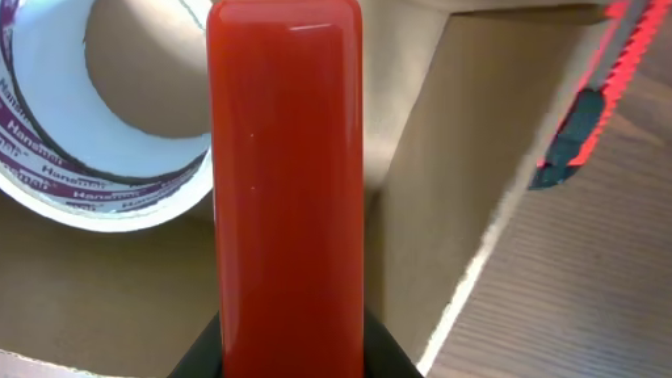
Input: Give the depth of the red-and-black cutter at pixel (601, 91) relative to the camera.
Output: 19.5cm
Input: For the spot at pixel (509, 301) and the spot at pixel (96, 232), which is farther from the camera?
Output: The spot at pixel (509, 301)
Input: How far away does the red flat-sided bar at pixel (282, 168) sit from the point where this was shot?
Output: 6.1cm
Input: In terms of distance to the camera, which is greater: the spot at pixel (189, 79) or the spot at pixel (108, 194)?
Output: The spot at pixel (189, 79)
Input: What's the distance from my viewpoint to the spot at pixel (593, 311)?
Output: 25.5cm
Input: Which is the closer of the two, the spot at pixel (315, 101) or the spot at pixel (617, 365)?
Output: The spot at pixel (315, 101)
